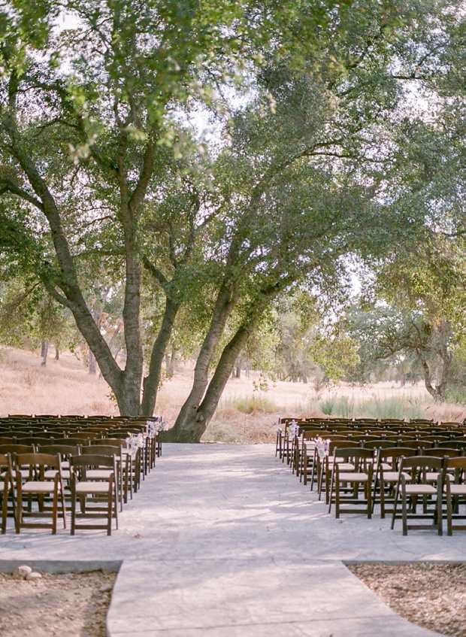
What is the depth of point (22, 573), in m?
6.13
